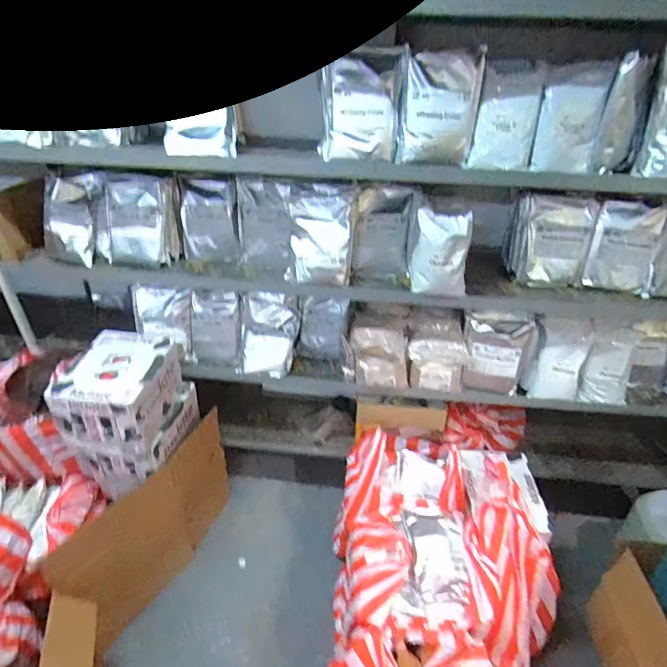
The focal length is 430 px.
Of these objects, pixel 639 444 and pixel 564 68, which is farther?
pixel 639 444

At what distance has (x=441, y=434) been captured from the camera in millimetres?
1548

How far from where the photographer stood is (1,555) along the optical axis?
1135 millimetres

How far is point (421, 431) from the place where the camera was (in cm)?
155.2

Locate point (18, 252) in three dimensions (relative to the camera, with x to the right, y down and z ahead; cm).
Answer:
(-103.6, -26.5, 141.6)

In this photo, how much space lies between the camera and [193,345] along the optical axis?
152.1 cm

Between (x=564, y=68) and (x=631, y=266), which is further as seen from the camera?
(x=631, y=266)

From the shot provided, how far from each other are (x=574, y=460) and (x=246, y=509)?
48.82 inches

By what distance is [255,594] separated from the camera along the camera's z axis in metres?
1.477

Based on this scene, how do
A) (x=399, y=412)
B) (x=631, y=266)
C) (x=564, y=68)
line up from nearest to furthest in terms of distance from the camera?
1. (x=564, y=68)
2. (x=631, y=266)
3. (x=399, y=412)

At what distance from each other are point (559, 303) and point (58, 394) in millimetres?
1439

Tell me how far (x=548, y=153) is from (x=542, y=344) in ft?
1.875

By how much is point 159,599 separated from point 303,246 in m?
1.189

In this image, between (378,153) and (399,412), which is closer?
(378,153)

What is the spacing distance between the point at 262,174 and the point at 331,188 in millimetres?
221

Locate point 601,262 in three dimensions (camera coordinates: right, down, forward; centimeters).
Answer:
(80.9, -21.3, 129.8)

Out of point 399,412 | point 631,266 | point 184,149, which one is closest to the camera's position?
point 184,149

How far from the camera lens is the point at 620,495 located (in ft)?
5.767

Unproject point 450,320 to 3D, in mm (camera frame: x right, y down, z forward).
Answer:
(376, -42, 1382)

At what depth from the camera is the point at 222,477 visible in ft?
5.292

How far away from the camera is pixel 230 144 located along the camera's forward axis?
1169 millimetres

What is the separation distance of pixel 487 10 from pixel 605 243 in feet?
2.359

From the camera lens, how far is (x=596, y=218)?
1.262 meters
